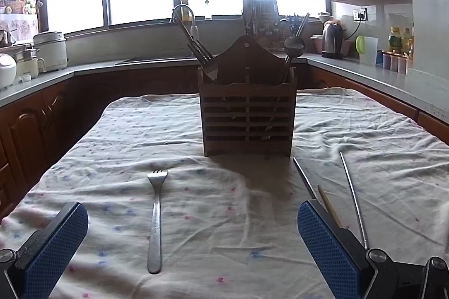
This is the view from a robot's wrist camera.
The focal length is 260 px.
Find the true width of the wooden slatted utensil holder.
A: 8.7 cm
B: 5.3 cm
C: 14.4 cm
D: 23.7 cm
C
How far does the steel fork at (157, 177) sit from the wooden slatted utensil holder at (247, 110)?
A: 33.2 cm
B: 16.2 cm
B
